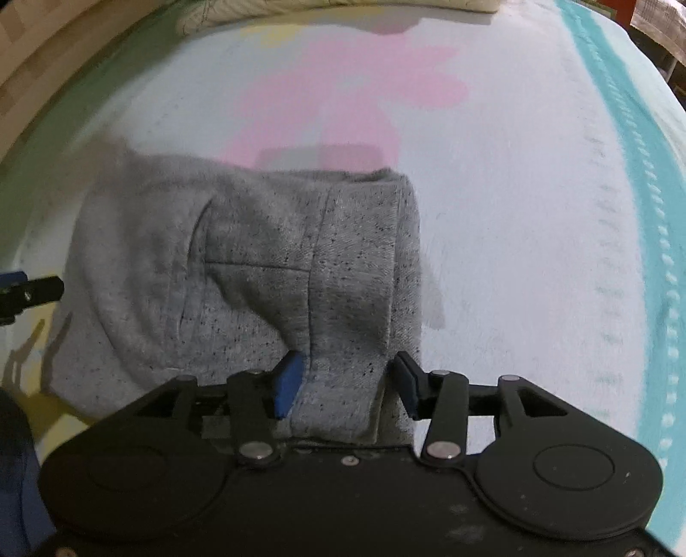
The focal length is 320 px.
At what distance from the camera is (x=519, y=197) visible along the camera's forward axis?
24.5cm

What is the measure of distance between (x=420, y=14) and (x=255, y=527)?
1.969 ft

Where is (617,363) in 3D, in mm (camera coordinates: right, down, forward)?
(208, 62, 182)

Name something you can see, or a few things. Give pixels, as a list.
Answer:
- pants (257, 256)

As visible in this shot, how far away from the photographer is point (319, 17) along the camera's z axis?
0.406 m

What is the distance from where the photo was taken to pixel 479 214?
24.1 cm

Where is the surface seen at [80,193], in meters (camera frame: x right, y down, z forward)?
(-0.387, -0.128, 0.326)

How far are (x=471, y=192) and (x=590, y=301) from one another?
135mm

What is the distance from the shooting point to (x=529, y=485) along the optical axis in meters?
0.042

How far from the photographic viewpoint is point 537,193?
0.244m

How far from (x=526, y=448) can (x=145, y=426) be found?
8.0cm

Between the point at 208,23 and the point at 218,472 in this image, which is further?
the point at 208,23

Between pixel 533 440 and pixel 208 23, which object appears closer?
pixel 533 440

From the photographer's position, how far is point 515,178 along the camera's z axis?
9.94 inches

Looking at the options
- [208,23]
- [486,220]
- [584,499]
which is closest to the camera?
[584,499]

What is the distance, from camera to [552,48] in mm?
351

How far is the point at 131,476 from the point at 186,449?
14 millimetres

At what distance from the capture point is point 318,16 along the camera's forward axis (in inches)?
16.02
